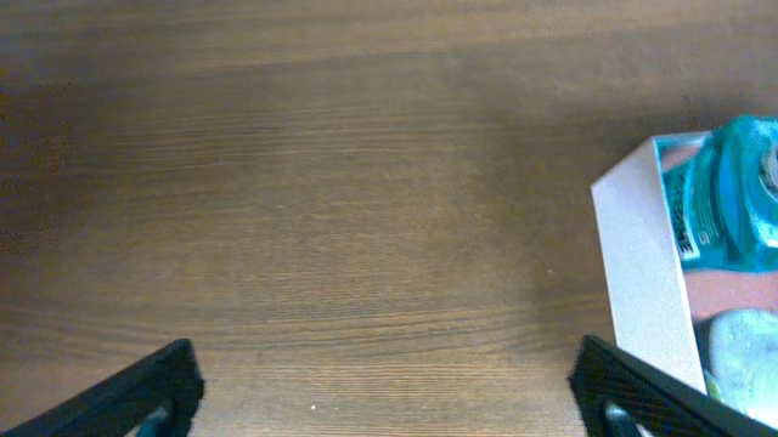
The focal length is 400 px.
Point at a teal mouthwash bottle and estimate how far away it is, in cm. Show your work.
Pixel: (722, 186)
Endpoints: (720, 128), (720, 268)
Span in the image = 268 - 128 = 140 px
Actual span ≈ 7.3 cm
Depth = focal length * actual span / span in the image = 400 * 7.3 / 140 = 20.9 cm
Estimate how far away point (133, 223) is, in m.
0.36
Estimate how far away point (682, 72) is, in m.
0.34
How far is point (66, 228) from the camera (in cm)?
36.5
